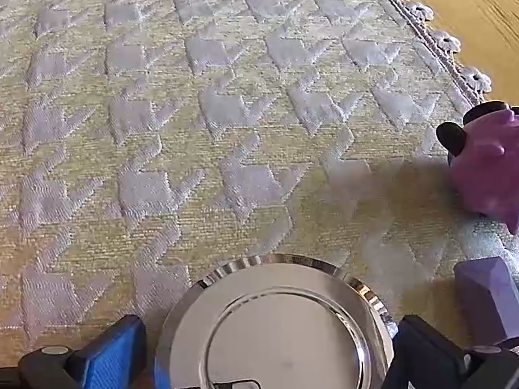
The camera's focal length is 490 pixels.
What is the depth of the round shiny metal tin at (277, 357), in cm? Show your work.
Real span ≈ 6.6 cm
Edges: (155, 355), (391, 359)
Span in the image = √((391 − 155)² + (359 − 355)²) = 236 px
Distance = focal length × real span ÷ span in the image = 490 × 6.6 ÷ 236 = 13.7 cm
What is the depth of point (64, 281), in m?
0.170
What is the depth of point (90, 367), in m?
0.102
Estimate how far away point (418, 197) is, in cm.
20.8
